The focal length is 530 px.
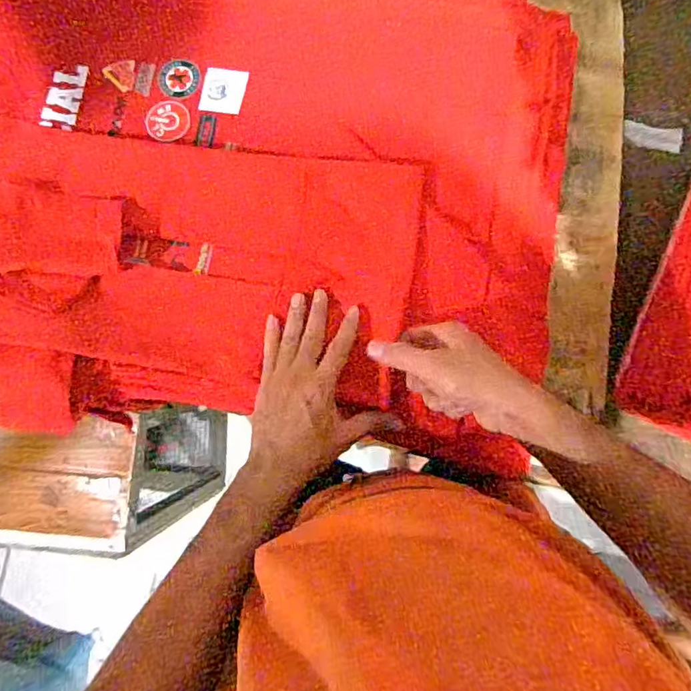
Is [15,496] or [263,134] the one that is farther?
[15,496]

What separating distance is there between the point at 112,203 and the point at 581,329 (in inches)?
20.58

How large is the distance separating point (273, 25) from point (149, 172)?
0.777 feet

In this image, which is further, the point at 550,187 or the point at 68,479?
the point at 68,479

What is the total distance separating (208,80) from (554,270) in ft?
1.47

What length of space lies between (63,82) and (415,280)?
47.7 centimetres

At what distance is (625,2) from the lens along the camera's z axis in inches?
25.86

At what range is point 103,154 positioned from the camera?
0.57 metres

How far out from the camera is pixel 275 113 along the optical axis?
578 mm

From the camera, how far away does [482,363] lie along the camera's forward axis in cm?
44.5

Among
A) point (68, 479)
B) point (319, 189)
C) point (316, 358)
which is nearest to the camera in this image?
point (316, 358)

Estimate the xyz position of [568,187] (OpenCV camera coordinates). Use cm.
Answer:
(24.5, -17.9, 59.5)

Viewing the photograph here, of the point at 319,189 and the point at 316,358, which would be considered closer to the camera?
the point at 316,358

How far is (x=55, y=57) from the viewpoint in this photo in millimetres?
572

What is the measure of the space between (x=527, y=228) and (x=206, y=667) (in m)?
0.47

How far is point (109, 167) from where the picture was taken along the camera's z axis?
0.56 metres

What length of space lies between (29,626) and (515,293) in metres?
1.50

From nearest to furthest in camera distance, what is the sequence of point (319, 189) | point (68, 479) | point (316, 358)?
1. point (316, 358)
2. point (319, 189)
3. point (68, 479)

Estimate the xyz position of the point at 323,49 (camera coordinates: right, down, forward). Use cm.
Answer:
(-2.6, -35.1, 58.4)

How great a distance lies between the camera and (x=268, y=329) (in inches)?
21.21

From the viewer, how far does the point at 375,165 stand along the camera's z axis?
561mm

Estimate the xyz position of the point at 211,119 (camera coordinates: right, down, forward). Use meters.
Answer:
(-0.157, -0.266, 0.580)

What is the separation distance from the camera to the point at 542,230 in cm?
57.6
